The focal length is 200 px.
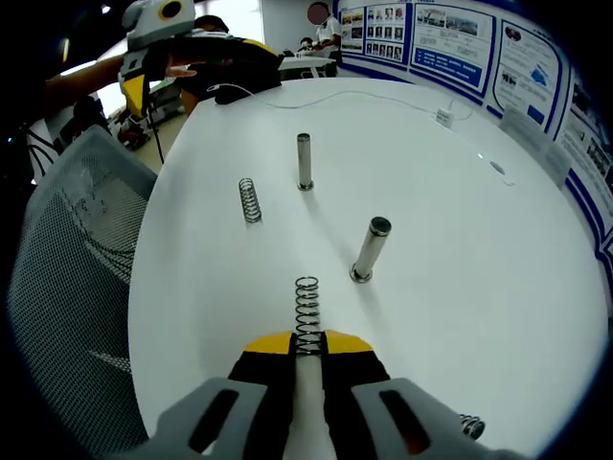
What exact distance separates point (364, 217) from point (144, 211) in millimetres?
309

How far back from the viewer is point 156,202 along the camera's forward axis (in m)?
0.207

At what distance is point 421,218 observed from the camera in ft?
0.581

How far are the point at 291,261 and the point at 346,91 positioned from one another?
54.1 centimetres

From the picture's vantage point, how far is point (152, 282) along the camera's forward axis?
14.2 centimetres

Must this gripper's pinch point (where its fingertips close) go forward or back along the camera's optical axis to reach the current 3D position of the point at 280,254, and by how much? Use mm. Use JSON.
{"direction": "forward", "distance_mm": 33}

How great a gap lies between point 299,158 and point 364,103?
14.01 inches

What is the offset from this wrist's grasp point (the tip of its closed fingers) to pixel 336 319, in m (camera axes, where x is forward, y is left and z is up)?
(0.002, -0.014, 0.007)

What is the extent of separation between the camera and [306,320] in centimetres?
12.7

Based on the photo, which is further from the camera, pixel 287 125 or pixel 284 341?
pixel 287 125

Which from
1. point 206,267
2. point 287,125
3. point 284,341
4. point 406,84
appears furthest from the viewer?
point 406,84

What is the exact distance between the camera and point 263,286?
14.3cm

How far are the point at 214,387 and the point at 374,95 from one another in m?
0.640

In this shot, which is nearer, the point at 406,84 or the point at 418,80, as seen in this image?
the point at 406,84

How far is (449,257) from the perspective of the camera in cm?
15.0

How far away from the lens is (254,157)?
0.804ft

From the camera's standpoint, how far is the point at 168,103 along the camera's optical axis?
2.870 meters

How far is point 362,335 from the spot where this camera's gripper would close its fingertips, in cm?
3.1

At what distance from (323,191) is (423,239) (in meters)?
0.108

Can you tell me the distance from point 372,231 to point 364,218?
0.081m

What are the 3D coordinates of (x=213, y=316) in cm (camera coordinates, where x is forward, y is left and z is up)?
(12.8, 7.1, -5.8)

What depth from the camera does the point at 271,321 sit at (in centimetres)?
12.7

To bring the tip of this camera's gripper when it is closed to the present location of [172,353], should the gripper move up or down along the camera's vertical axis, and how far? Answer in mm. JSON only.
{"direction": "down", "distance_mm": 26}

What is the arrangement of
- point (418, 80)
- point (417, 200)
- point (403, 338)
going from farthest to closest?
point (418, 80) → point (417, 200) → point (403, 338)

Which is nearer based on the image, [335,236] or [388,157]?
[335,236]

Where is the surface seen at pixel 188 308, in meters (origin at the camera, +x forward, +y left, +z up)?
(0.131, 0.095, -0.055)

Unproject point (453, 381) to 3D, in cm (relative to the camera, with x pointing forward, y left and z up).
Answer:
(8.9, -10.4, -10.4)
